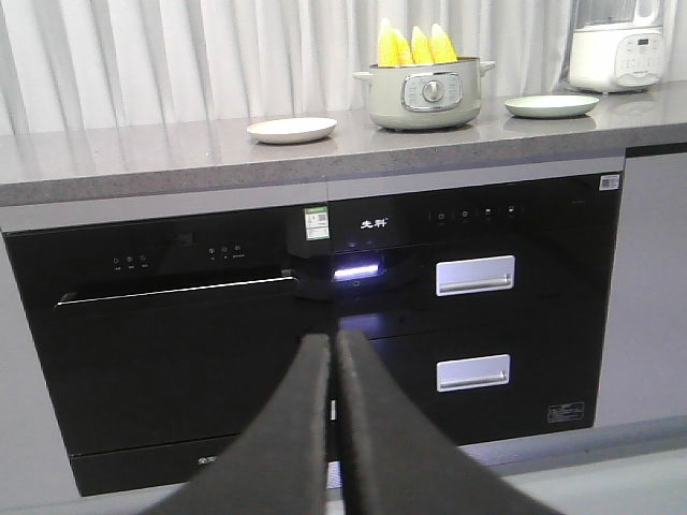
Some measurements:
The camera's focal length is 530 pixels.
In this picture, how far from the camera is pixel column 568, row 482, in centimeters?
I'd estimate 127 cm.

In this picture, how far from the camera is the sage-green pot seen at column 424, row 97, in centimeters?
I'd estimate 106 cm.

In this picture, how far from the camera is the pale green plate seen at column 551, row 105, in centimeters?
I'd estimate 113 cm.

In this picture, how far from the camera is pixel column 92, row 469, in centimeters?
I'd estimate 120 cm.

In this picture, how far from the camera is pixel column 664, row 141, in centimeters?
I'd estimate 102 cm.

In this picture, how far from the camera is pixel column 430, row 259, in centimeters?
I'd estimate 108 cm.

